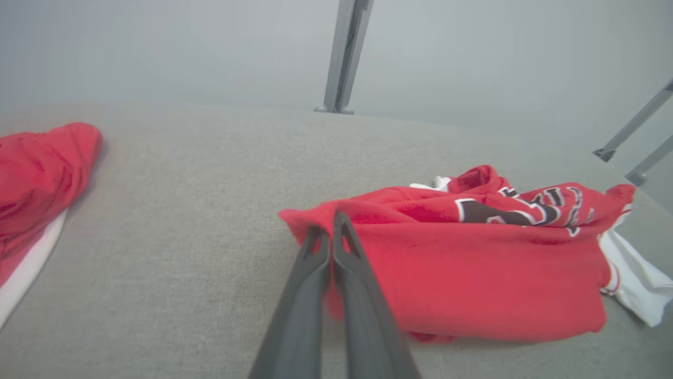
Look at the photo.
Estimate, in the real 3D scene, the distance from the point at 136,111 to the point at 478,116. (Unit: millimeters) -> about 844mm
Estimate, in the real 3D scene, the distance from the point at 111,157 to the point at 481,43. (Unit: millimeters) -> about 783mm
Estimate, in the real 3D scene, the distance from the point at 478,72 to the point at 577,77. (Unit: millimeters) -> about 313mm
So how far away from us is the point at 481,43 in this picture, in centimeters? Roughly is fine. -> about 63cm
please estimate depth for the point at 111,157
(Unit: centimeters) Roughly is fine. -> about 26cm
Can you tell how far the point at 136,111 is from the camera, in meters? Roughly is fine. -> about 0.34m
